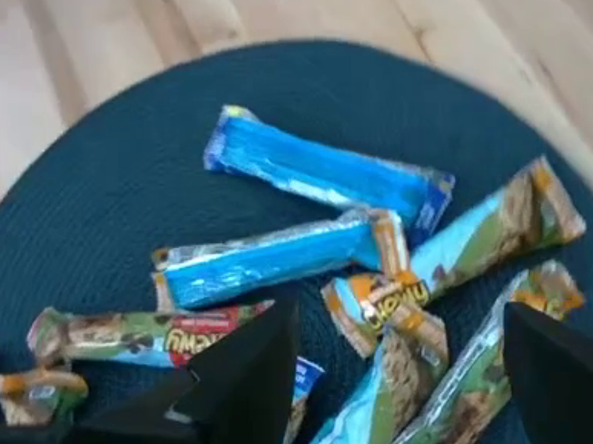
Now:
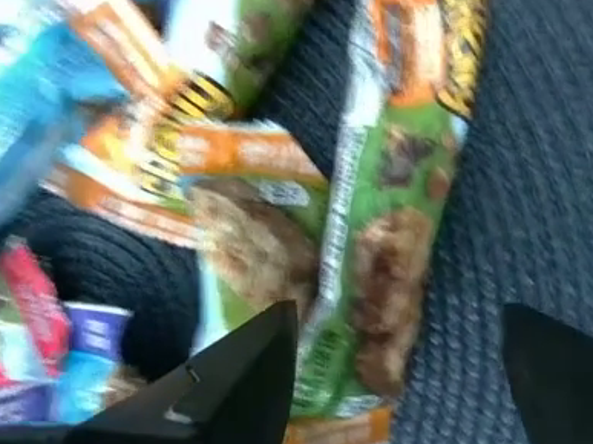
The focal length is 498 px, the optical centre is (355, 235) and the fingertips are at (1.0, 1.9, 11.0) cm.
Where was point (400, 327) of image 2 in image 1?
out of view
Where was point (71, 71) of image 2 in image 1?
[362, 249]
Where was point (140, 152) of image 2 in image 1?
[374, 300]
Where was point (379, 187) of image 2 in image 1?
[482, 377]
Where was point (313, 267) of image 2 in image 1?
[425, 397]
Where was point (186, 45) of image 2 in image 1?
[423, 267]
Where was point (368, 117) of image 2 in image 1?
[490, 342]
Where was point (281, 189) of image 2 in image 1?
[429, 351]
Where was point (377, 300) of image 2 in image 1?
[459, 431]
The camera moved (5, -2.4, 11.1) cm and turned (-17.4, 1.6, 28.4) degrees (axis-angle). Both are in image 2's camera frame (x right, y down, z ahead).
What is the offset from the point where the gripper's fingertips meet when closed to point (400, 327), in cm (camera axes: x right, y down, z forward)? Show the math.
In image 1: out of view, so can't triangulate
Estimated depth ≈ 11.4 cm
Right of the camera = (x - centre x) * depth / focal length = (400 - 355) * 11.4 / 498 = 1.0 cm
Down from the camera = (y - centre y) * depth / focal length = (327 - 235) * 11.4 / 498 = 2.1 cm
Offset = (right, down, depth) - fingertips = (1.0, 2.1, 11.4) - (1.0, 1.9, 11.0) = (0.0, 0.2, 0.4) cm
Between the fingers? yes
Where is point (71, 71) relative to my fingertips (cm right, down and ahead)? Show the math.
In image 1: (362, 249)
Lens distortion: small
Corrected for the turn = (362, 249) rotated by (17.4, -1.6, -28.4) degrees = (317, 99)
Parallax in x = 317 - 71 = 246 px
Pixels from centre = 317 - 355 = -38 px
Depth = (focal length * move right - pixels from centre * move ahead) / parallax = (498 * 5 - (-38) * 11.1) / 246 = (2490 - (-421.8)) / 246 = 2911.8 / 246 = 11.8 cm
Right of the camera = (x - centre x) * depth / focal length = (71 - 355) * 11.8 / 498 = -6.7 cm
Down from the camera = (y - centre y) * depth / focal length = (71 - 235) * 11.8 / 498 = -3.9 cm
Offset = (right, down, depth) - fingertips = (-6.7, -3.9, 11.8) - (1.0, 1.9, 11.0) = (-7.7, -5.8, 0.8) cm
Between the fingers? no
